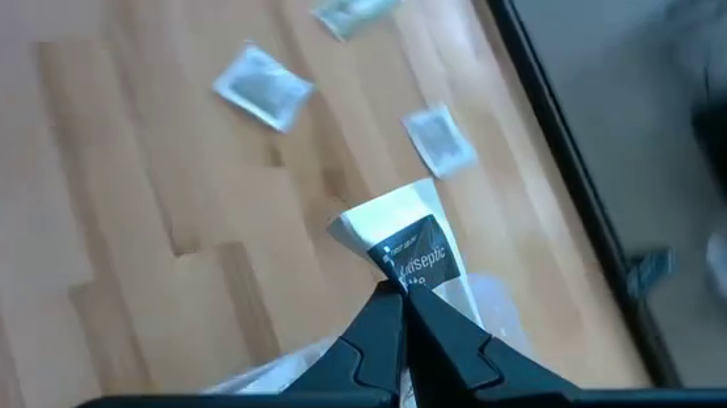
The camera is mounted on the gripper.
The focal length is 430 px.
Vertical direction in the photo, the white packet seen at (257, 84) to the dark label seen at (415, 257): down.
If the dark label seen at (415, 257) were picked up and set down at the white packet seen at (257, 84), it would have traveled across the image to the left.
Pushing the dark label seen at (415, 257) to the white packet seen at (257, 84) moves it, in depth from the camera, farther
